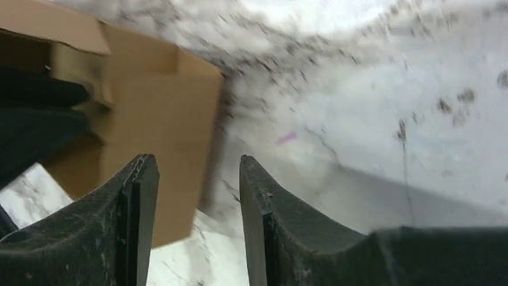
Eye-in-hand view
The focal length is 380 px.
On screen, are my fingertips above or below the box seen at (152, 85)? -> below
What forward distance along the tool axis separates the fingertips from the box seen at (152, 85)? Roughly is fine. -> approx. 4 cm
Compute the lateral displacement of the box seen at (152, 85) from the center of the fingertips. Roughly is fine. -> 2 cm left
